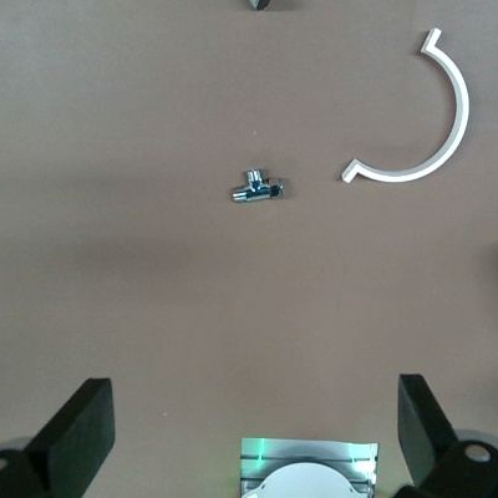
In the picture from the camera on the wrist, what's the up/down difference between the white curved clip at x=355, y=167 and the gripper's direction line?
Options: up: 70 mm | down: 70 mm
up: 70 mm
Along the gripper's forward direction, how far do the fingertips have left to the white curved clip at x=355, y=167?
Options: 908 mm | 603 mm | 400 mm | 265 mm
400 mm
Left of the end effector or right of it, where's the white curved clip at x=355, y=167?
Options: left | right
right
